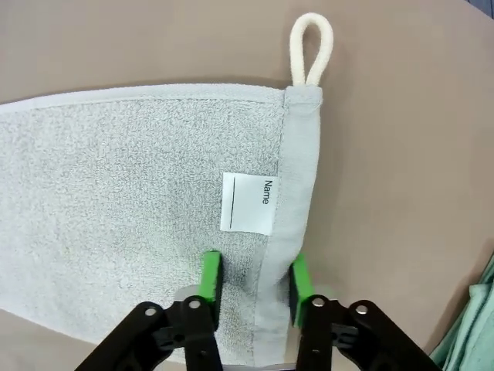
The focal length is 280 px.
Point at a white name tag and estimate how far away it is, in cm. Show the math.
Position in the image: (248, 202)
Edge pixels: (221, 201), (275, 206)
Size in the image = √((275 − 221)² + (206 − 201)²) = 54 px
True size ≈ 2.8 cm
Distance from the camera = focal length × true size / size in the image = 280 × 2.8 / 54 = 14.5 cm
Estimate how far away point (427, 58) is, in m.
0.116
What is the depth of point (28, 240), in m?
0.160
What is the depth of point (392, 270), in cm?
15.8
